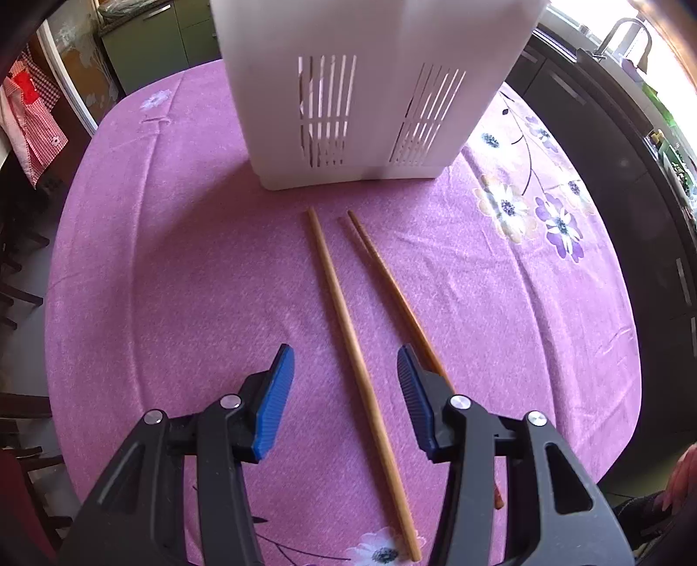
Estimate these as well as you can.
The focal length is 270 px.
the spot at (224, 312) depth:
14.1 cm
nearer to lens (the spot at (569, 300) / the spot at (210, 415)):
The spot at (210, 415)
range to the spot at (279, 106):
10.0 cm
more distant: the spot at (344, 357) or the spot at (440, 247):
The spot at (440, 247)
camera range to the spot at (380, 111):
11.3 cm
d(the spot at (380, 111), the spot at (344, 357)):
13.0 cm
